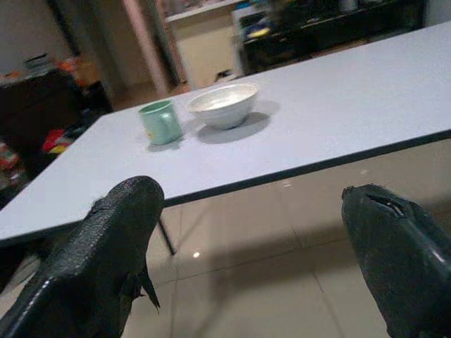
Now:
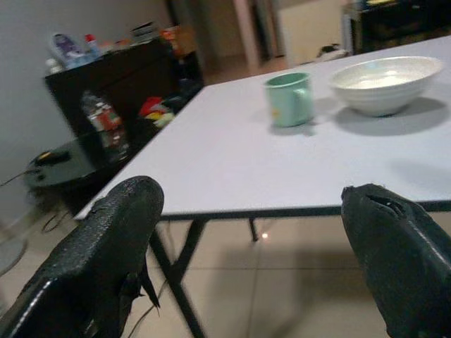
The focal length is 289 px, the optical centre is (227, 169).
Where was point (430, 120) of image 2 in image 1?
[261, 127]
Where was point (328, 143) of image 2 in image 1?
[190, 153]
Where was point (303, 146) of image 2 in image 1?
[171, 158]
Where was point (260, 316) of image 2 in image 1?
[180, 322]
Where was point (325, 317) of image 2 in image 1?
[237, 307]
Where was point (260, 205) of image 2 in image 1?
hidden
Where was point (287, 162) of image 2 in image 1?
[157, 172]
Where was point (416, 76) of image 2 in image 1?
[251, 95]
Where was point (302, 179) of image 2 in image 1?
[164, 184]
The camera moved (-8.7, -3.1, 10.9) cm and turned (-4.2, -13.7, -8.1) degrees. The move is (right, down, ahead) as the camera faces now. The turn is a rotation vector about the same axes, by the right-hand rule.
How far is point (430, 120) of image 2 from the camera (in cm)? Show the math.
Match in image 1: (261, 127)
Lens distortion: small
Without the rotation = (261, 127) rotated by (4.2, 13.7, 8.1) degrees = (343, 113)
Shift in x = 343 − 430 = -87 px
Pixels from centre = 343 − 227 = 116 px
Depth = (focal length × move right − pixels from centre × move ahead) / shift = (289 × (-8.7) − 116 × 10.9) / (-87) = (-2514.3 − 1264.4) / (-87) = -3778.7 / (-87) = 43.4 cm
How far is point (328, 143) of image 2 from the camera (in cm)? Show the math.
Match in image 1: (190, 153)
Lens distortion: small
Without the rotation = (190, 153) rotated by (4.2, 13.7, 8.1) degrees = (263, 131)
Shift in x = 263 − 328 = -65 px
Pixels from centre = 263 − 227 = 36 px
Depth = (focal length × move right − pixels from centre × move ahead) / shift = (289 × (-8.7) − 36 × 10.9) / (-65) = (-2514.3 − 392.4) / (-65) = -2906.7 / (-65) = 44.7 cm
